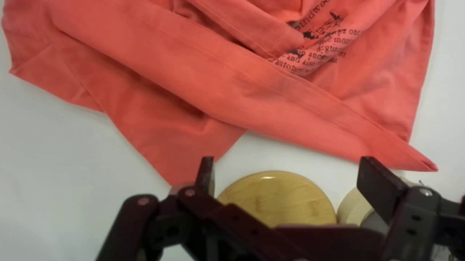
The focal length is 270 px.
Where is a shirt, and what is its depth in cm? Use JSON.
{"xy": [189, 76], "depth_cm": 24.8}
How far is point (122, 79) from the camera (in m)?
0.265
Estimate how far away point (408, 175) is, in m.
0.332
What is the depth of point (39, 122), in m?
0.284
